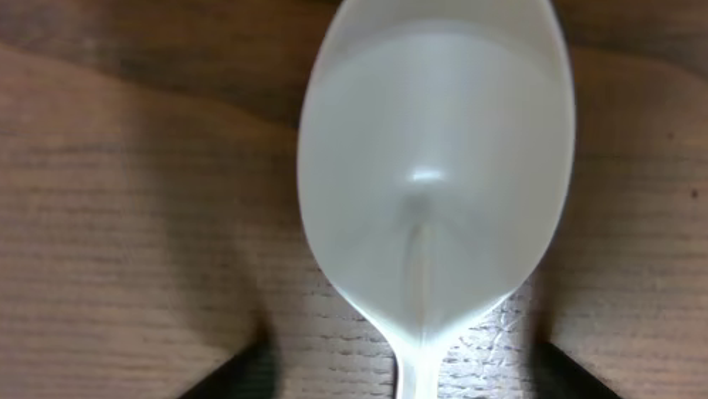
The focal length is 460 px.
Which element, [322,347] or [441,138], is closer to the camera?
[441,138]

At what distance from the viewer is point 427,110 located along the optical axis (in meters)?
0.062

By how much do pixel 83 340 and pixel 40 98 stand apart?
1.97 inches

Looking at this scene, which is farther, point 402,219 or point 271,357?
point 271,357

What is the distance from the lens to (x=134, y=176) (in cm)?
7.9

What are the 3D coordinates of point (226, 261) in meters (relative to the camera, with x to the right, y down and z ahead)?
(-0.023, 0.011, 0.086)

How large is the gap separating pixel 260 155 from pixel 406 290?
0.105ft

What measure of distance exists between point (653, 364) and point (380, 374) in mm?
57

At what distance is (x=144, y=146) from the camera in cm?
7.6

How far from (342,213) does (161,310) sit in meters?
0.047

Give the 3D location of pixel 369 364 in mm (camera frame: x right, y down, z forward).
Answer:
(3, 34, 95)

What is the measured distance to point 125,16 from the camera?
6.7cm

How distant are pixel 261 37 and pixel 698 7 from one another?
62mm

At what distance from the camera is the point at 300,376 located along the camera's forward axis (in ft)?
0.323

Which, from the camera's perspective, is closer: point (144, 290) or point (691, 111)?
point (691, 111)

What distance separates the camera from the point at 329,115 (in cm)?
6.3

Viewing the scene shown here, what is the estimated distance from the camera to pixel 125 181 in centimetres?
8.0

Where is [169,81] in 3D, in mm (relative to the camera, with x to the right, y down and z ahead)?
(-27, -18, 71)

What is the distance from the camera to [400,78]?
0.199 feet

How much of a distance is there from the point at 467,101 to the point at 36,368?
0.340ft

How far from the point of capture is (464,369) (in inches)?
3.71
